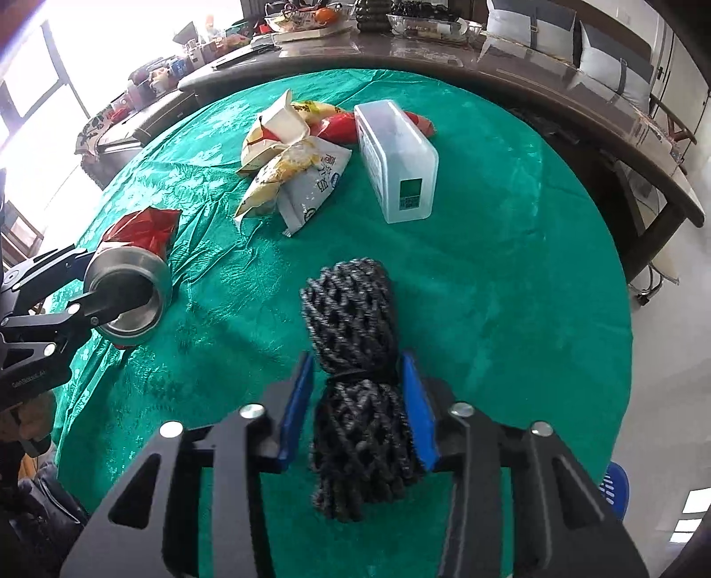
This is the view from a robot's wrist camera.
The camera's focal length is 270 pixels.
[request] The box at pixel (395,160) is how far from the camera (millimeters)? Answer in JSON.
[reply] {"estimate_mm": 141}
[request] How far off is the spot at pixel (559,243) from whoever took this picture (millimeters)? Answer in JSON.
[reply] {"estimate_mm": 168}
[request] Please tell me the depth of the spot at pixel (453,320) as seen from the camera. In millimeters, please. Answer in JSON.
[reply] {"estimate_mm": 148}
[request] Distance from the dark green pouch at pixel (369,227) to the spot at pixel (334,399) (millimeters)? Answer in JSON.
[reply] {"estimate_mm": null}
